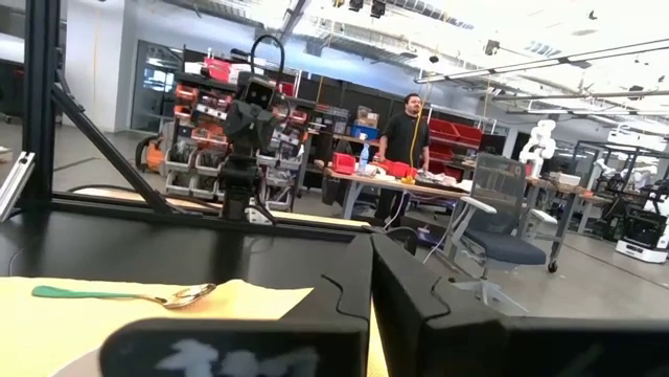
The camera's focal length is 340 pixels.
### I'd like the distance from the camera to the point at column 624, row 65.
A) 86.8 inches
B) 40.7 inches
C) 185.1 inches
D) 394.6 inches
C

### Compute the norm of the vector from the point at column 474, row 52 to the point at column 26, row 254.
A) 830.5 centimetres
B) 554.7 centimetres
B

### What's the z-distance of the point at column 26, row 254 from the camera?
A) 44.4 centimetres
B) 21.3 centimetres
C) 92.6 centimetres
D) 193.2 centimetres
A

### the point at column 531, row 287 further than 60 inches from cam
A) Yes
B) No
A

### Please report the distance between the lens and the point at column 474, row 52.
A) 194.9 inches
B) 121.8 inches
A

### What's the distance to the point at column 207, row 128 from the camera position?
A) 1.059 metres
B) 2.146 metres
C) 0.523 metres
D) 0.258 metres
B

